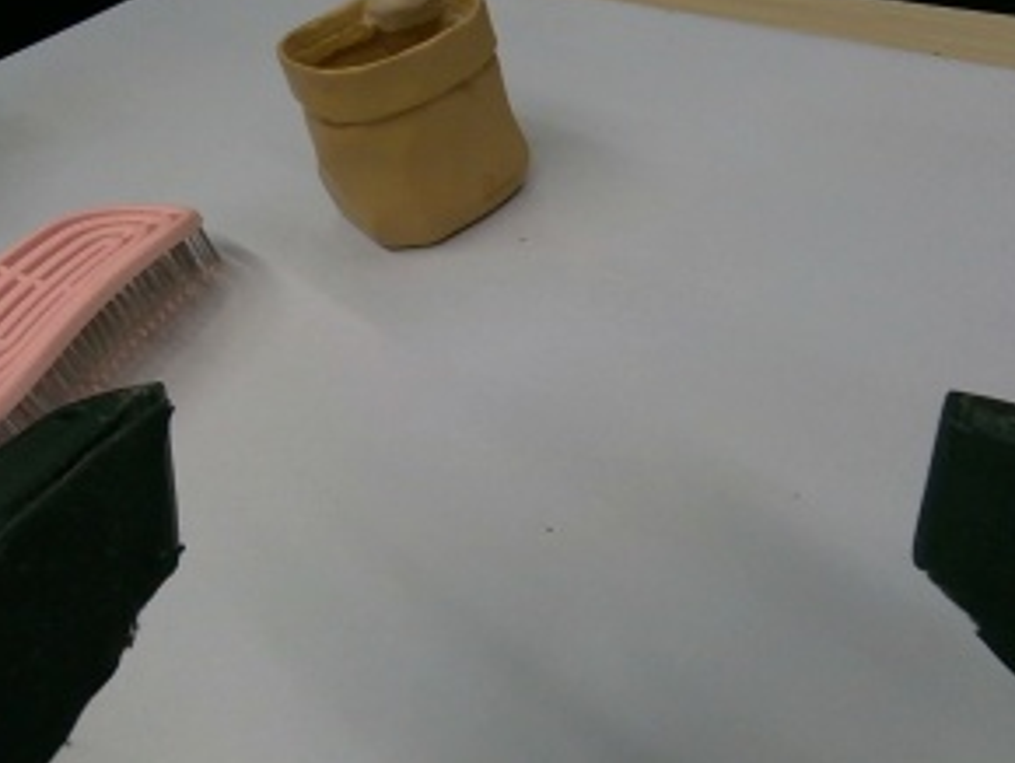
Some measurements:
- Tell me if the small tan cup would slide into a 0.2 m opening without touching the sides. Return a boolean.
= True
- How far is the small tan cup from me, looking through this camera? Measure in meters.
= 0.257
